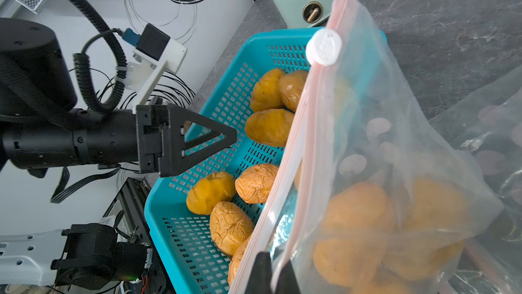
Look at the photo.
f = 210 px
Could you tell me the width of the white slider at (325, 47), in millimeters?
16
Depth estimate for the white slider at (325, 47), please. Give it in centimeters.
9.8
